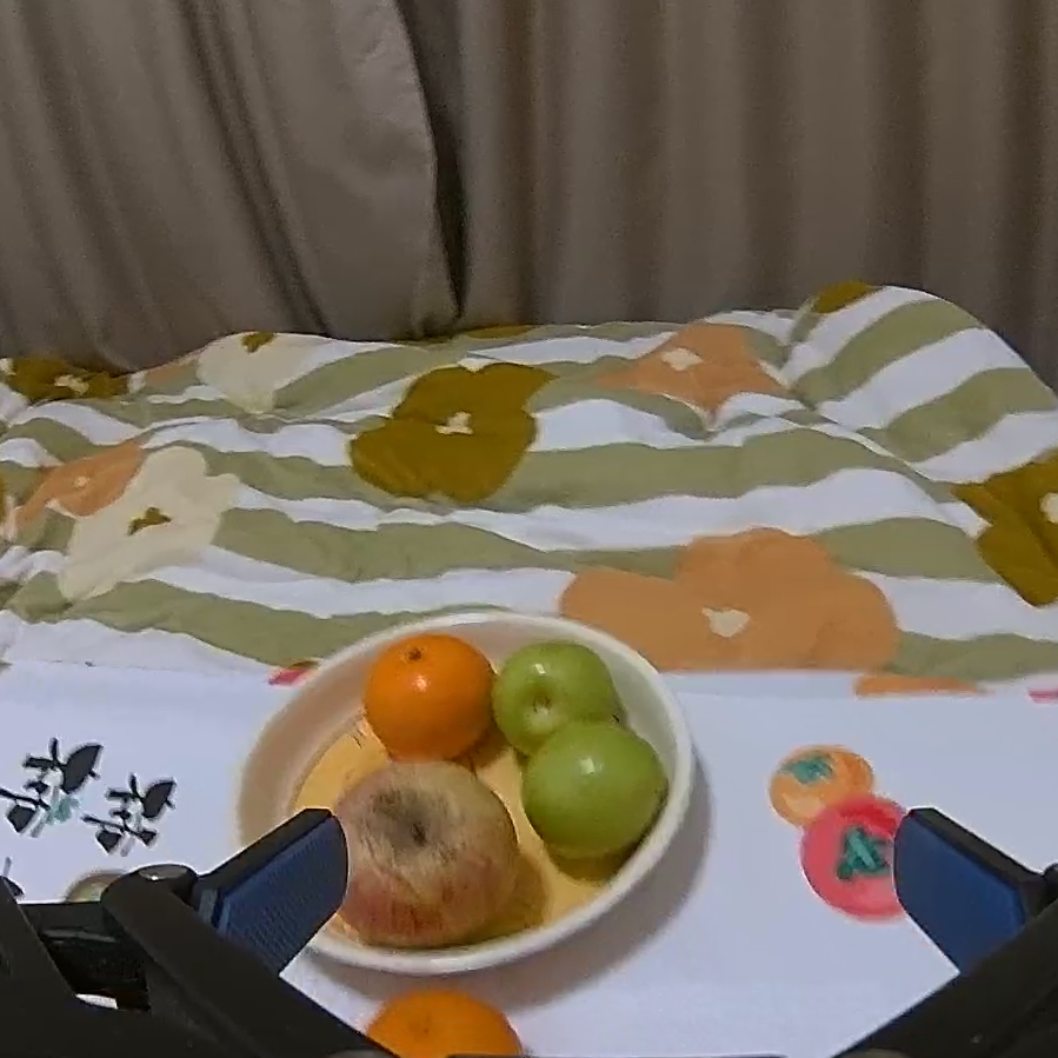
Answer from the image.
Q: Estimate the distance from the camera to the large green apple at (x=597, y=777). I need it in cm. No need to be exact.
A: 33 centimeters
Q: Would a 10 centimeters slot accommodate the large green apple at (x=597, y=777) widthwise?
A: Yes
